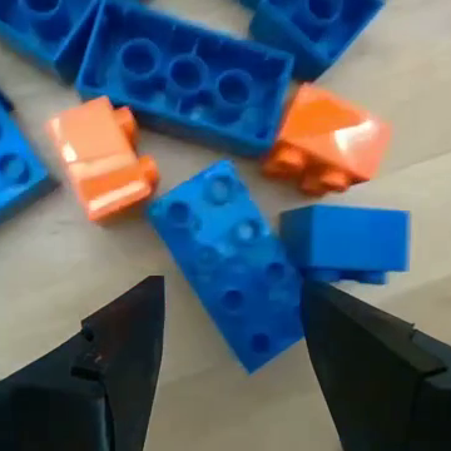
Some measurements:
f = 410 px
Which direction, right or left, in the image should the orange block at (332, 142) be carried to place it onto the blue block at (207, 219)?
left
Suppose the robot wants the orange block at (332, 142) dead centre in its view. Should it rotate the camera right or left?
right
